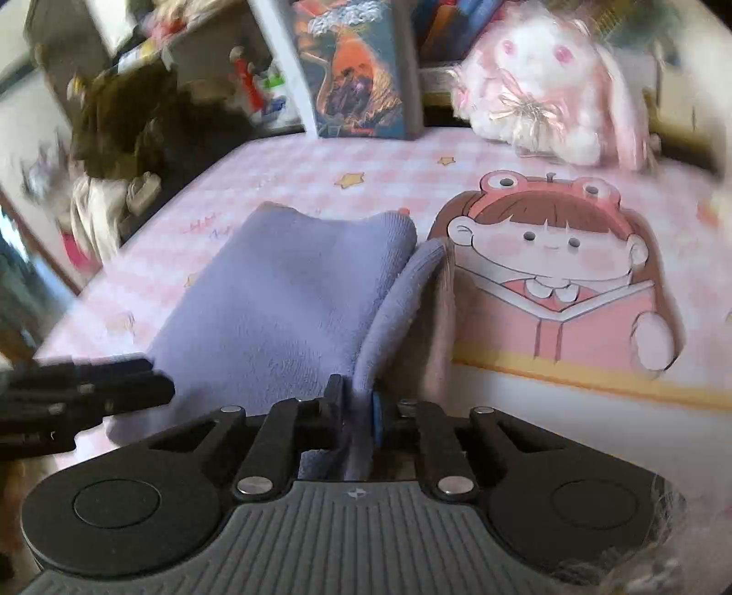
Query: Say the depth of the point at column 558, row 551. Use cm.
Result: The camera is 3.5 cm from the point at column 558, row 551.
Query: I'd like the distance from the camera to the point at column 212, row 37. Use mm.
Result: It's about 650 mm away.
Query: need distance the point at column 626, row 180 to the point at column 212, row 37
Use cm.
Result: roughly 97.3 cm
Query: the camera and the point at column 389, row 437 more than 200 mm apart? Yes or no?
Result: No
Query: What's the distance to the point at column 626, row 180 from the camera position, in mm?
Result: Roughly 246 mm from the viewpoint.
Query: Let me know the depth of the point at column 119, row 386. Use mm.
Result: Looks like 132 mm.
